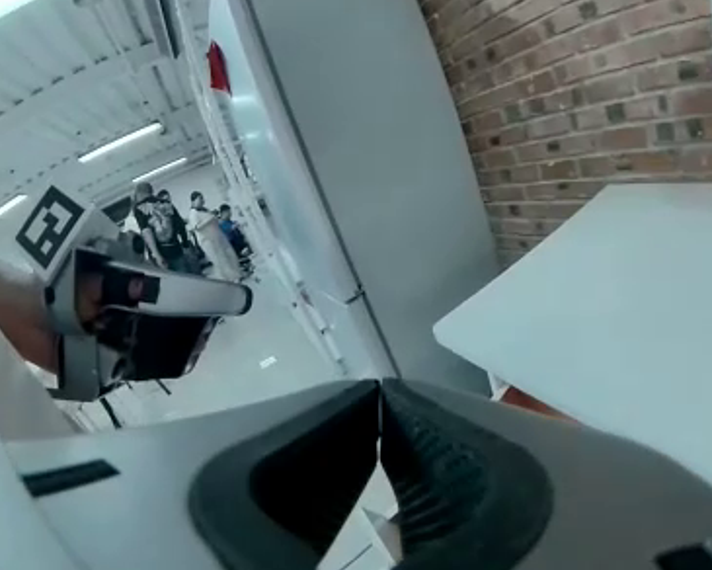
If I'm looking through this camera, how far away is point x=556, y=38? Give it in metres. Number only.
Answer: 0.437
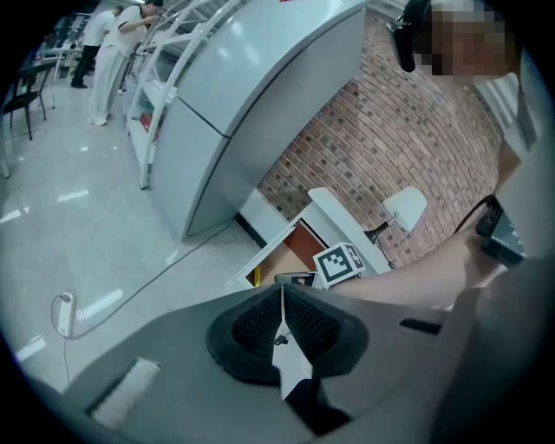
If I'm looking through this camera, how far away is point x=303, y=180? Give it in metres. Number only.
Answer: 0.914
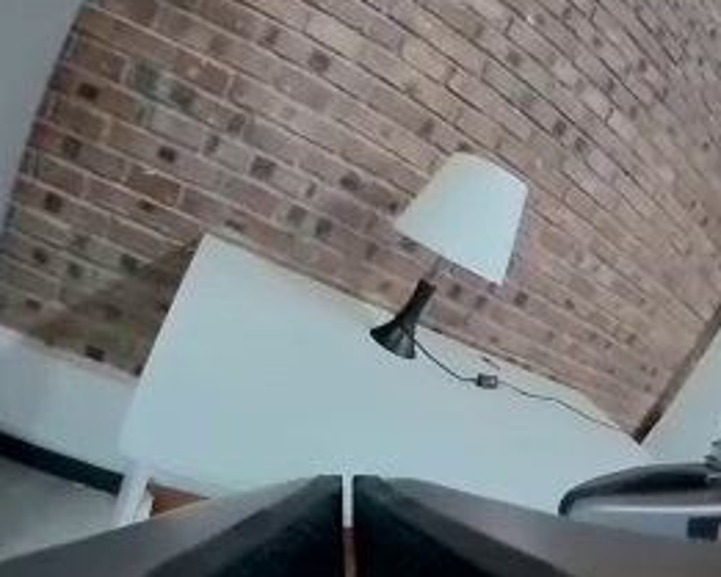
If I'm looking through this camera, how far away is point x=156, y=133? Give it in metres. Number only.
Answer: 0.712
